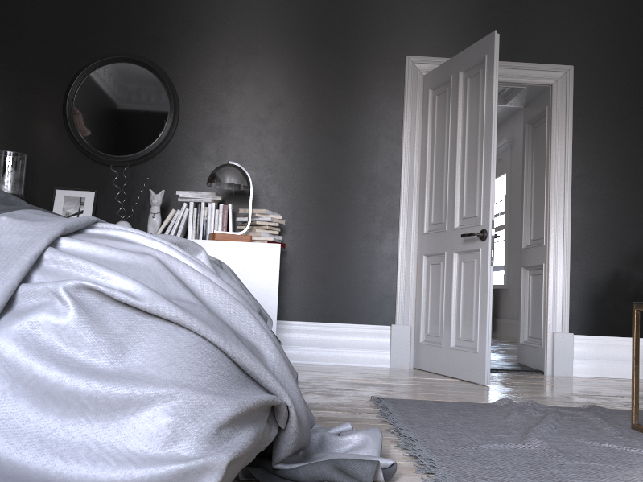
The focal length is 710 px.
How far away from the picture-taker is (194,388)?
1597mm

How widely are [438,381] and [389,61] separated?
264 centimetres

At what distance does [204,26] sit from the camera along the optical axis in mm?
5795

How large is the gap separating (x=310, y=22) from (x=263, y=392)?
15.0ft

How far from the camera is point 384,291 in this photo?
570 cm

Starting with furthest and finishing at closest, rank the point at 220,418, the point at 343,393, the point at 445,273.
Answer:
the point at 445,273, the point at 343,393, the point at 220,418

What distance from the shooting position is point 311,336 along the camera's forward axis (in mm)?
5621

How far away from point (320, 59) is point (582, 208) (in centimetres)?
245

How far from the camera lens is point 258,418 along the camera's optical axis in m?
1.78

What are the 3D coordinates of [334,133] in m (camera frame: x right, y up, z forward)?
(0.10, 0.87, 5.79)

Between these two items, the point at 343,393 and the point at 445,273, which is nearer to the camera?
the point at 343,393

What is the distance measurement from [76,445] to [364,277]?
4309mm

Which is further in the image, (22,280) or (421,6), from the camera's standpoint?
(421,6)

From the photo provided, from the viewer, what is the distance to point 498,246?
13.3 m

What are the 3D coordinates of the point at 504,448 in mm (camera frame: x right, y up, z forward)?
(658, -745, 2579)

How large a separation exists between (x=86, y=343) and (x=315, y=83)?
14.8ft

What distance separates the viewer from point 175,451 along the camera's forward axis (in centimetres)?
151

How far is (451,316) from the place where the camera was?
16.8 ft

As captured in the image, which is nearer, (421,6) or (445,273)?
(445,273)

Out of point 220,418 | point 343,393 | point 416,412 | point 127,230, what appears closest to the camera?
point 220,418

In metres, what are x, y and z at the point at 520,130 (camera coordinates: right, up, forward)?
(3.35, 1.86, 12.10)

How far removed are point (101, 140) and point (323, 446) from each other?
4.07 meters

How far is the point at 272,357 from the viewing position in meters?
1.98
